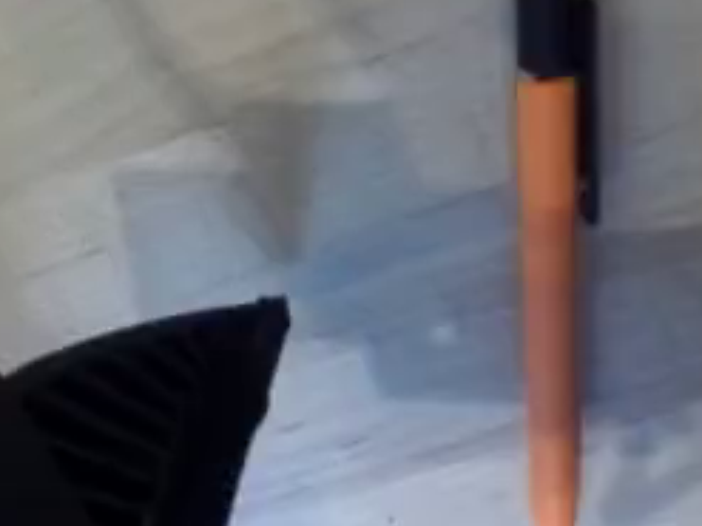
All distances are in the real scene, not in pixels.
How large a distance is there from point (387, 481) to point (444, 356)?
0.04 m

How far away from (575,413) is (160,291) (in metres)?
0.09

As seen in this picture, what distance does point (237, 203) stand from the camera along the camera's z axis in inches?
8.25

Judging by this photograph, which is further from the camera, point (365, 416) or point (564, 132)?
point (365, 416)

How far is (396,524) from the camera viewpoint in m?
0.24

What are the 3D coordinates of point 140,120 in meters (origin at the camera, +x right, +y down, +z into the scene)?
(-0.039, -0.027, 0.204)

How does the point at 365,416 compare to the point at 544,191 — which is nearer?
the point at 544,191

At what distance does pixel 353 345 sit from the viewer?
22.2 cm

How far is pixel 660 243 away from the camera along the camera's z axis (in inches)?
7.73

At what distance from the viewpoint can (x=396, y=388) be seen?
0.23 metres

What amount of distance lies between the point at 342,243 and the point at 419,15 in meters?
0.05

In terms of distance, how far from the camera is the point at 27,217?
220mm

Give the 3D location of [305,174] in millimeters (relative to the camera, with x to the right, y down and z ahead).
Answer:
(-8, -17, 203)

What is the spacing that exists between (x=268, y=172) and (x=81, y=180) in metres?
0.04

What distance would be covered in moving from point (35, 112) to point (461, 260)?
86 mm

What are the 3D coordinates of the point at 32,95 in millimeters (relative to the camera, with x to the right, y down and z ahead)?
(-59, -32, 206)

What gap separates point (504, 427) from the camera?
226mm

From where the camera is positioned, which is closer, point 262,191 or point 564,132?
point 564,132

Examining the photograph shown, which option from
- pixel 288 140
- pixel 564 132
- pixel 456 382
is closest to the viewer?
pixel 564 132

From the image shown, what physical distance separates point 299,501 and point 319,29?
0.11m

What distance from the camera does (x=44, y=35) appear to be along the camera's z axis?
0.653ft

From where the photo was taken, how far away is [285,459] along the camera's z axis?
9.47 inches

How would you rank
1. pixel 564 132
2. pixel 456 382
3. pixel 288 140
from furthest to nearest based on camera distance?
pixel 456 382 → pixel 288 140 → pixel 564 132
